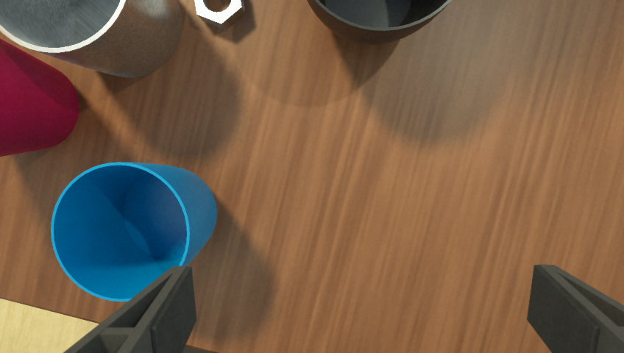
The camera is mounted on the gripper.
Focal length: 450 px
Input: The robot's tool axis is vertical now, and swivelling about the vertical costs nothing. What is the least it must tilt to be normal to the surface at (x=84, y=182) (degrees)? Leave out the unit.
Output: 89
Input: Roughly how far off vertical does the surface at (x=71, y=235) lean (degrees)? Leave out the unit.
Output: 2
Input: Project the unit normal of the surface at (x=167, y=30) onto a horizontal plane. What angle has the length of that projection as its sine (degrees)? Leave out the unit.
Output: 88
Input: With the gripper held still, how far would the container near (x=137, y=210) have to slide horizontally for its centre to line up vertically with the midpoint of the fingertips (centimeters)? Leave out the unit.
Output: 10
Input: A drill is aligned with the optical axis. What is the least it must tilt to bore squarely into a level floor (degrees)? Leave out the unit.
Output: 3
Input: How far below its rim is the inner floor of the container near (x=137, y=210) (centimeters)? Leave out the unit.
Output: 6
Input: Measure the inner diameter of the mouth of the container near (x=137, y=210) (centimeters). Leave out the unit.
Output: 6
